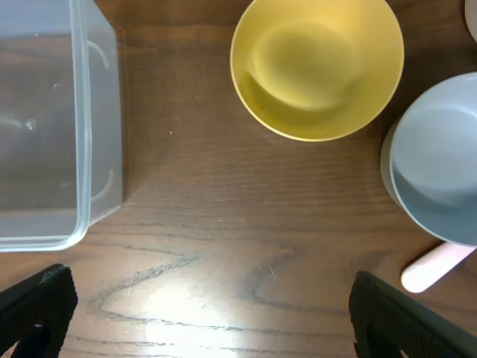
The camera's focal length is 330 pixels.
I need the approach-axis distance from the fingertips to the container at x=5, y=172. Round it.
It's 0.20 m.

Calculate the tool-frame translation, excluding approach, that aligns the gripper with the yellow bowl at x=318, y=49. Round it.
That's 0.09 m right and 0.05 m up.

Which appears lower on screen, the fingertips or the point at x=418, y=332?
In the photo, the point at x=418, y=332 appears lower than the fingertips.

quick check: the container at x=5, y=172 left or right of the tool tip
It's left for the container at x=5, y=172.

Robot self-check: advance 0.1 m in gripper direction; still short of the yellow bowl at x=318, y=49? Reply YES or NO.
YES

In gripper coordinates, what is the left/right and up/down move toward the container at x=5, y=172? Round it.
It's 0.19 m left and 0.05 m down in the gripper's frame.

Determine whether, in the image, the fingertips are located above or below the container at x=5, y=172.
In the image, the fingertips are below the container at x=5, y=172.

